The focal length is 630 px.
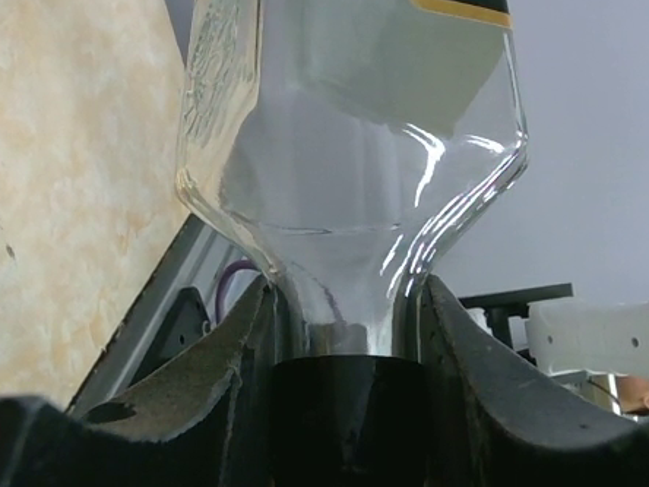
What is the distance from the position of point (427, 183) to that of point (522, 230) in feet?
1.86

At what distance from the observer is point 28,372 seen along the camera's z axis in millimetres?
305

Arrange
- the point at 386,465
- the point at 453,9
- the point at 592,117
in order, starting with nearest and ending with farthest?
the point at 386,465, the point at 453,9, the point at 592,117

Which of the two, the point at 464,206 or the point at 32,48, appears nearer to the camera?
the point at 464,206

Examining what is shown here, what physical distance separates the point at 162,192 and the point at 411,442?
1.281ft

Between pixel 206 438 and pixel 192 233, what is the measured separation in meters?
0.45

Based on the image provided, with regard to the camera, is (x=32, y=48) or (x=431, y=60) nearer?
(x=431, y=60)

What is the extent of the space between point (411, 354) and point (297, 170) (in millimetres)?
41

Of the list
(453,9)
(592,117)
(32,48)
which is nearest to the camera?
(453,9)

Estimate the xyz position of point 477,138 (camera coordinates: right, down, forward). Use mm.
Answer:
(31, -21, 126)

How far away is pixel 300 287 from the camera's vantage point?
0.12 m

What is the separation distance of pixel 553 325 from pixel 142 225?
13.07 inches

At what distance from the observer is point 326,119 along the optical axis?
0.398 feet

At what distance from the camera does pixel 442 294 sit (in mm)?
127

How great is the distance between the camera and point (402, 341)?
0.12 metres

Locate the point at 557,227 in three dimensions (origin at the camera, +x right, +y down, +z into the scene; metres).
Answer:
(0.245, -0.017, 0.653)

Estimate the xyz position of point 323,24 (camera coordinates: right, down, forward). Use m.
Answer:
(0.000, -0.044, 0.124)

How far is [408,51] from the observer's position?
0.12 metres

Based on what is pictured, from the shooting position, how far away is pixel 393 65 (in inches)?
4.89

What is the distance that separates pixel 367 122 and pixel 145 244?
338 mm

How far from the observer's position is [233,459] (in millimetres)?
87

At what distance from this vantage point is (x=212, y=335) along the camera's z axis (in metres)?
0.11
